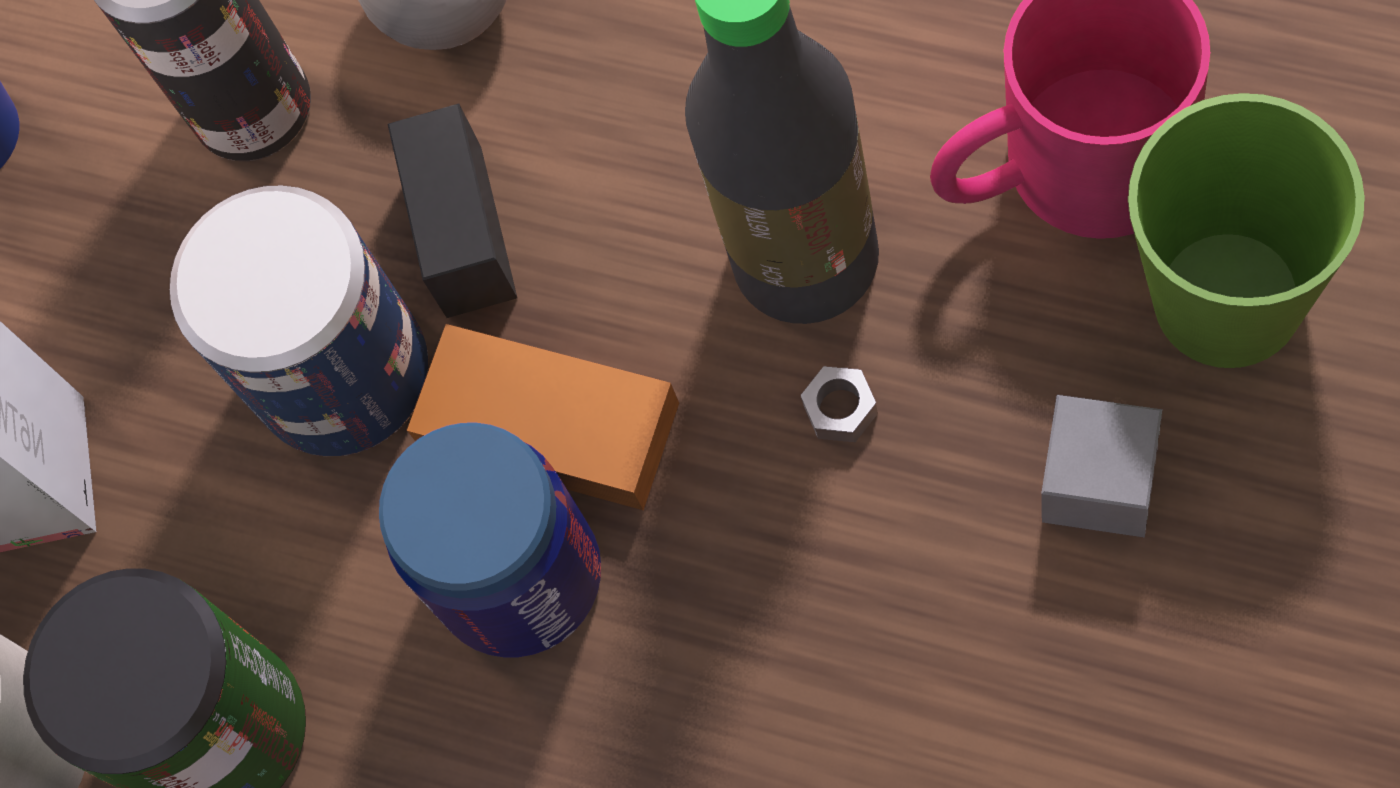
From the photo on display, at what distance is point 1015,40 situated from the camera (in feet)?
3.126

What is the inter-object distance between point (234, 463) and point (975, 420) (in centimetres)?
30.0

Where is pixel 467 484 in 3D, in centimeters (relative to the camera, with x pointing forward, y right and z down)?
(90.5, -8.3, 3.2)

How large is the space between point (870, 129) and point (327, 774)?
339 millimetres

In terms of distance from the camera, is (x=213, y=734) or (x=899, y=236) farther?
(x=899, y=236)

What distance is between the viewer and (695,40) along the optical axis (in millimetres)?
1063

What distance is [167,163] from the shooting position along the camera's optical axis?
1077mm

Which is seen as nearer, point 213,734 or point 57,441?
point 213,734

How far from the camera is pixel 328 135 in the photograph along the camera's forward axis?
3.514 ft

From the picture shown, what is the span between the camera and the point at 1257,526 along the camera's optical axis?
37.91 inches

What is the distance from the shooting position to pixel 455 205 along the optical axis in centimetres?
100.4

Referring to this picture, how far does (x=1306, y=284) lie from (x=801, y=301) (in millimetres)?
202

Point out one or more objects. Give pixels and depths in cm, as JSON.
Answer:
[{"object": "jar", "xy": [490, 539], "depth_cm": 89.7}, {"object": "can", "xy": [299, 320], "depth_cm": 92.3}]

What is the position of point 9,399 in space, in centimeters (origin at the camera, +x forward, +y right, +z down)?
(95.5, -26.1, 0.2)

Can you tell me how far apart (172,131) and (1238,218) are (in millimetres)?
448

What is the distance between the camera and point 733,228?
3.083 feet

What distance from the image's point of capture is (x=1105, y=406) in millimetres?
945

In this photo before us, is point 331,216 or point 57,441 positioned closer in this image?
point 331,216
